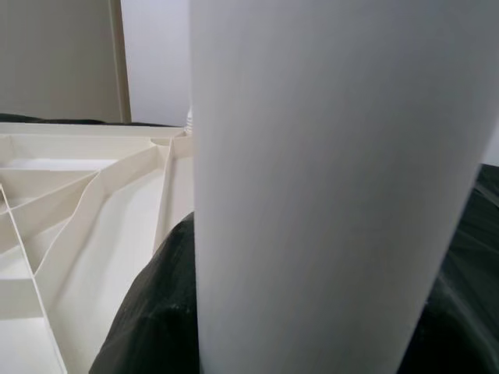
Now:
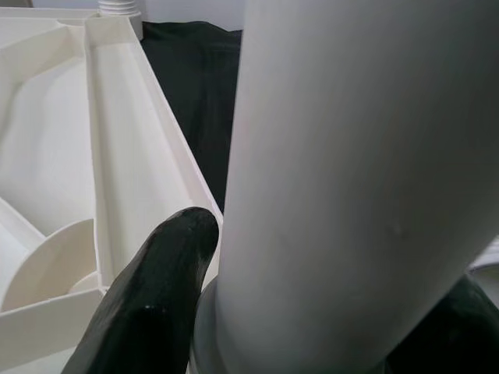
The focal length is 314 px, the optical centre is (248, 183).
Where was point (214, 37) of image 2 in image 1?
hidden
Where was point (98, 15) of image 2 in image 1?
[184, 133]
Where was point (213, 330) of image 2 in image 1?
out of view
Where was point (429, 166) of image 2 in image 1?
out of view
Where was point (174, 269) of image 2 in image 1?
on the gripper
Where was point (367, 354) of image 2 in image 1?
out of view
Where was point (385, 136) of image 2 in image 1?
out of view
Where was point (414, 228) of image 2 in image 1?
out of view
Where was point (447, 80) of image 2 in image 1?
out of view
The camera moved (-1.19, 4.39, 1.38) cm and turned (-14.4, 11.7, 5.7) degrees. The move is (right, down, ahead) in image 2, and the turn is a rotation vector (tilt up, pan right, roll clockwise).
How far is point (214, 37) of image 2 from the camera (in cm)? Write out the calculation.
Same point in image 1: hidden, so can't triangulate
Estimated depth ≈ 45.6 cm
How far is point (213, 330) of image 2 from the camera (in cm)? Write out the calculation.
Same point in image 1: out of view, so can't triangulate
Estimated depth ≈ 6.9 cm
